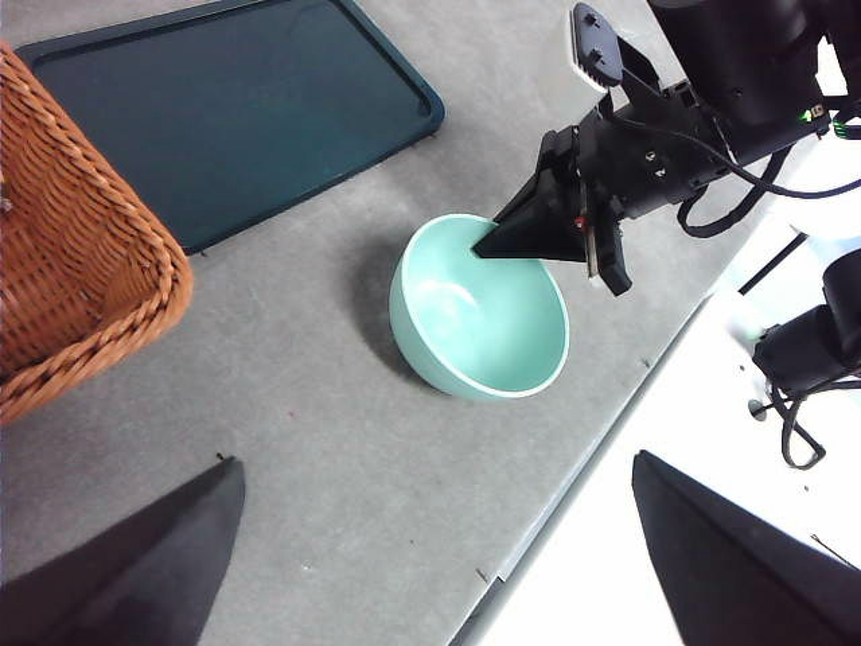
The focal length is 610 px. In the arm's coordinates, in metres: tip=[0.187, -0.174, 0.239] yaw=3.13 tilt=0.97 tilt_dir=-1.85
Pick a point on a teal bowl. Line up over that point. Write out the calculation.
Teal bowl: at (479, 326)
Spot straight below the gripper: (282, 615)
Error right in the picture ≈ 0.107 m
Error up in the picture ≈ 0.182 m
Picture right, in the arm's axes = (cos(yaw), sin(yaw)) = (cos(3.13), sin(3.13)) = (-1.000, 0.012)
Picture up, in the arm's axes = (-sin(yaw), cos(yaw)) = (-0.012, -1.000)
Move = error right * picture right + error up * picture up = 0.107 * (-1.000, 0.012) + 0.182 * (-0.012, -1.000) = (-0.109, -0.181) m
Target = tip + move = (0.187, -0.174) + (-0.109, -0.181) = (0.078, -0.355) m
Length of the move = sqrt((-0.109)^2 + (-0.181)^2) = 0.211 m
Lined up already (within 0.02 m)? 0.211 >= 0.02, so no
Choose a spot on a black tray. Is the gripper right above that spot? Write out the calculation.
Black tray: at (232, 108)
Spot straight below the gripper: (282, 615)
Error right in the picture ≈ -0.079 m
Error up in the picture ≈ 0.306 m
Picture right, in the arm's axes = (cos(yaw), sin(yaw)) = (cos(3.13), sin(3.13)) = (-1.000, 0.012)
Picture up, in the arm's axes = (-sin(yaw), cos(yaw)) = (-0.012, -1.000)
Move = error right * picture right + error up * picture up = -0.079 * (-1.000, 0.012) + 0.306 * (-0.012, -1.000) = (0.075, -0.307) m
Target = tip + move = (0.187, -0.174) + (0.075, -0.307) = (0.262, -0.481) m
Length of the move = sqrt(0.075^2 + (-0.307)^2) = 0.316 m
Lined up (within 0.02 m)? 0.316 >= 0.02, so no
